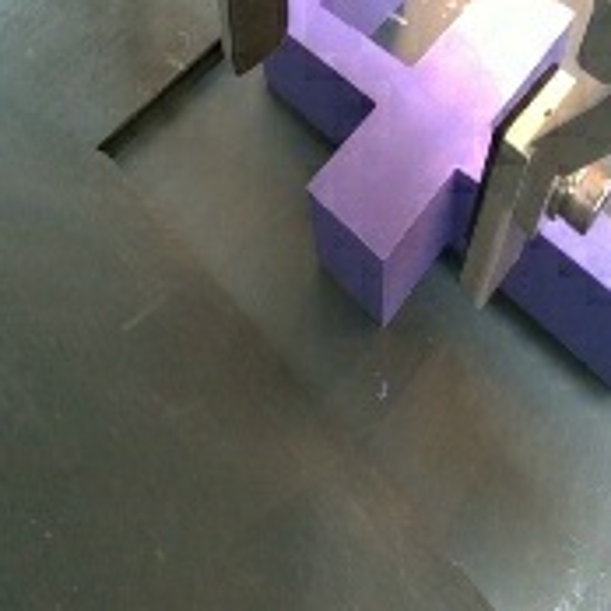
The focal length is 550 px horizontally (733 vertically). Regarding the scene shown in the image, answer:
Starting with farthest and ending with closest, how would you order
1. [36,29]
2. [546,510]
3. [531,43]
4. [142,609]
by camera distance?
[36,29] > [531,43] > [546,510] > [142,609]

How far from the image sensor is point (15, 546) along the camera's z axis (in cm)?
8.4

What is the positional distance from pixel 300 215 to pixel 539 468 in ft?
0.321

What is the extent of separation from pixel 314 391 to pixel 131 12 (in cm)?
13.3

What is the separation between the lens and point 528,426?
15.8 cm

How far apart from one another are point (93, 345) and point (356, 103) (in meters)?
0.103

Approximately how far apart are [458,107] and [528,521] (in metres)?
0.093

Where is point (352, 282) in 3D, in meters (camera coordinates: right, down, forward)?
(0.015, -0.006, 0.174)

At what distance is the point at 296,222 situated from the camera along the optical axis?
194 millimetres

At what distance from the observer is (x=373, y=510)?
0.445 ft

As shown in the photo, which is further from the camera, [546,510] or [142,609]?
[546,510]

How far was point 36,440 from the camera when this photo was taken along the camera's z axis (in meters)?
0.099

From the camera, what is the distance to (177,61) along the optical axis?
0.714 feet

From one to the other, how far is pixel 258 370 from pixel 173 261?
0.138 ft

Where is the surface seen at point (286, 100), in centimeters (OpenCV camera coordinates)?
(-0.8, -6.2, 21.8)

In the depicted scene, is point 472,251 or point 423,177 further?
point 423,177

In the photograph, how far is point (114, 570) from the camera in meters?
0.090

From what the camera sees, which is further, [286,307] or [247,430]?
[286,307]

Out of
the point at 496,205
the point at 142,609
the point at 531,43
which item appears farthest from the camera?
the point at 531,43

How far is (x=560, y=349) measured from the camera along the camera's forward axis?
16.6cm

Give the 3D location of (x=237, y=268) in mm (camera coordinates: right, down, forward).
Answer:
(-23, -10, 190)

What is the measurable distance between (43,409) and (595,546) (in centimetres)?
13.5

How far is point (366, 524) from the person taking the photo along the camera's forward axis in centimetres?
13.1
